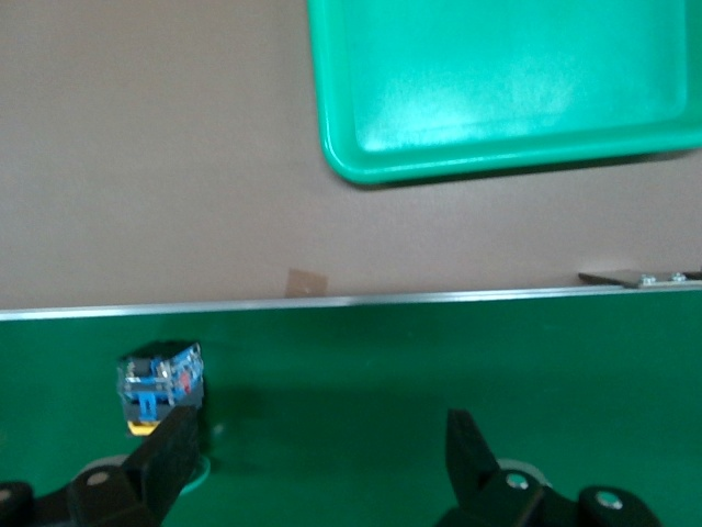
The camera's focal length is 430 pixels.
Robot, is the green tray near 450,87 under 110 millimetres from your finger tips? Yes or no?
no
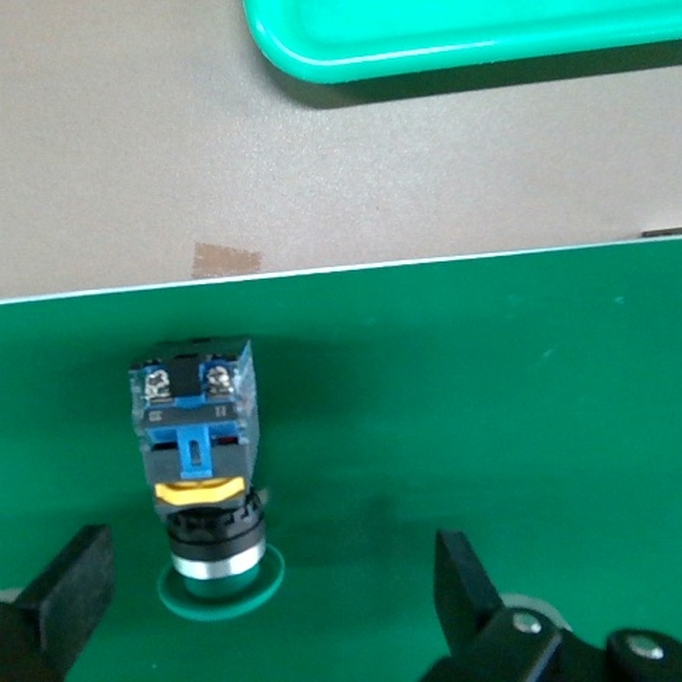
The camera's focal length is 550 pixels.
Robot, is the green tray near 321,41 under 100 millimetres from your finger tips? Yes or no?
no
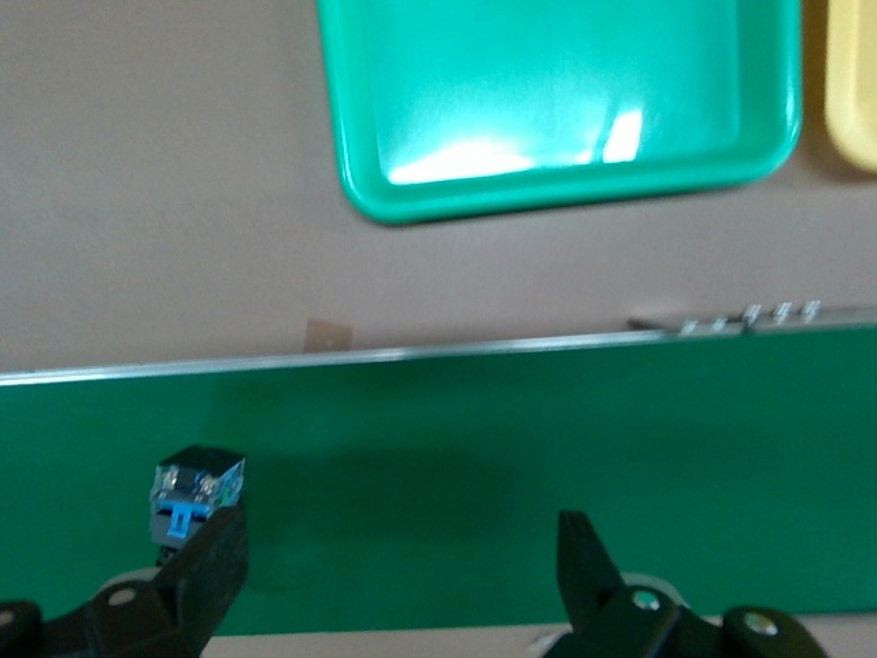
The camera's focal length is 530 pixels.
Robot, is the green tray near 476,106 under 100 millimetres from your finger tips? Yes or no?
no
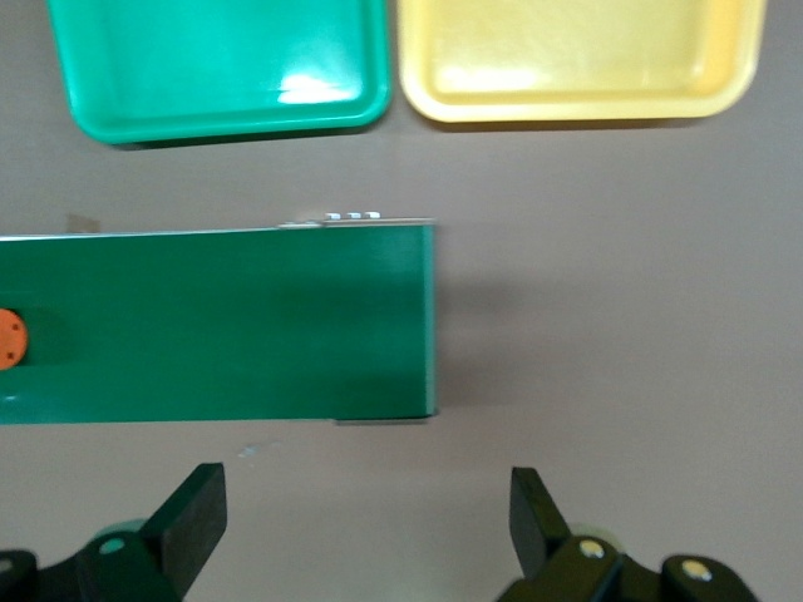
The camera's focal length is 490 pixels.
Robot, is the yellow tray near 481,59 under 500 millimetres from your finger tips? Yes or no?
yes
